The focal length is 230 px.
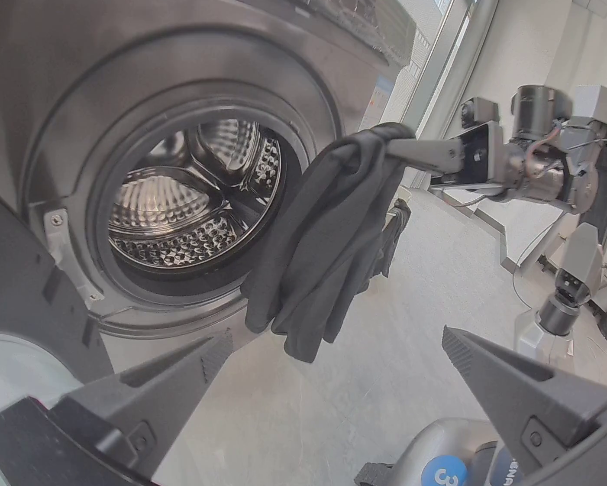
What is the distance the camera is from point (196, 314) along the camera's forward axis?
0.392 meters

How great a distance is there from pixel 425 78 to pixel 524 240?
5.140 ft

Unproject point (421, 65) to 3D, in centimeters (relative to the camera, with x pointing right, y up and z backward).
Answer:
(85.5, 132.7, -123.3)

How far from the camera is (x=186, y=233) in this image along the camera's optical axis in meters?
0.503

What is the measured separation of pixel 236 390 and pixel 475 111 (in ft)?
2.396

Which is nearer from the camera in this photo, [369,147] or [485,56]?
[369,147]

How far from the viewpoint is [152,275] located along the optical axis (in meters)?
0.341

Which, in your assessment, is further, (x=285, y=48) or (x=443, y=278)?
(x=443, y=278)

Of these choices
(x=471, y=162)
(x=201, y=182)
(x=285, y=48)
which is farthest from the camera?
(x=201, y=182)

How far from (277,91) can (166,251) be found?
36.5 centimetres

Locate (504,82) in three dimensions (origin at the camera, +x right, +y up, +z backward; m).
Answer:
(1.675, 1.337, -1.147)

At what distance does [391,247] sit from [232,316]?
674mm

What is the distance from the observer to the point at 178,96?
6.57 inches

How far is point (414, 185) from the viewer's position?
1.927m

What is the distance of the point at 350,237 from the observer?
0.654 ft

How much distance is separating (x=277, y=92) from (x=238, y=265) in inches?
12.54

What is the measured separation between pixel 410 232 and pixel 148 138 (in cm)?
155.0

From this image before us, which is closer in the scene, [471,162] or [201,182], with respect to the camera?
[471,162]

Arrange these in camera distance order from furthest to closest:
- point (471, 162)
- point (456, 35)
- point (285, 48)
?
point (456, 35) > point (285, 48) > point (471, 162)

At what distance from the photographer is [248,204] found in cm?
59.7

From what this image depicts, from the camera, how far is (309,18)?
0.550ft

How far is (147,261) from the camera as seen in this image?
0.362 metres

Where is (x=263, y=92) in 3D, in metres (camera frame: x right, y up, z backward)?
(-0.048, 0.165, -0.218)
